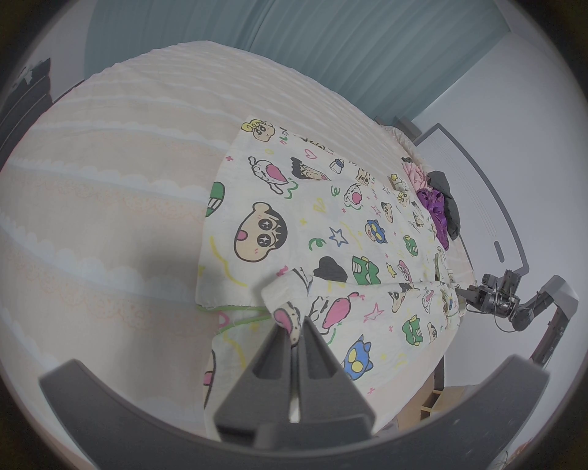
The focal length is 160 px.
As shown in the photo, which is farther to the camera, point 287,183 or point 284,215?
point 287,183

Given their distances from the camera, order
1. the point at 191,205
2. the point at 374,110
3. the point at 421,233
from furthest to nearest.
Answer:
the point at 374,110 → the point at 421,233 → the point at 191,205

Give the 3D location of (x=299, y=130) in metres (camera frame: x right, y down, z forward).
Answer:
(0.012, -0.189, 0.256)

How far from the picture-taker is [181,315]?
0.078m

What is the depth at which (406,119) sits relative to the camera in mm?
1268

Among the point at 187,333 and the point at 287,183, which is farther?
the point at 287,183

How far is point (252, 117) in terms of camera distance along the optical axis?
18.9 centimetres

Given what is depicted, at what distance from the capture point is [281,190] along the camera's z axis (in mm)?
156

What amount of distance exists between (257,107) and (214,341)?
1.090 feet

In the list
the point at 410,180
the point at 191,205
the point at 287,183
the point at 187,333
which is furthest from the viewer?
the point at 410,180

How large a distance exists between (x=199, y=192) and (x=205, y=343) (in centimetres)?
11.3

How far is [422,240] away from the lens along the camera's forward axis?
1.016ft

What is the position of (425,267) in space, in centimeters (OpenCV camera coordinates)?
(26.3, 6.4, 25.5)

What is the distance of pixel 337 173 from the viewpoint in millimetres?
244

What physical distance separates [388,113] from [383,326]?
2002 mm

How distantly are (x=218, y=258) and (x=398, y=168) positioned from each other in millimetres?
726

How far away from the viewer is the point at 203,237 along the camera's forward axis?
0.105 metres

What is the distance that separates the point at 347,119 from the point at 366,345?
700 millimetres

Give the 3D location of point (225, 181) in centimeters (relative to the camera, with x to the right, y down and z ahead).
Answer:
(-6.1, -4.9, 13.4)

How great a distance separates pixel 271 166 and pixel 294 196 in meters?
0.047

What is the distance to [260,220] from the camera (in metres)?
0.129

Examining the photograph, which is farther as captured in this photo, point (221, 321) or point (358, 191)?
point (358, 191)

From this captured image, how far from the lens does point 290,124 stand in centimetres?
25.3
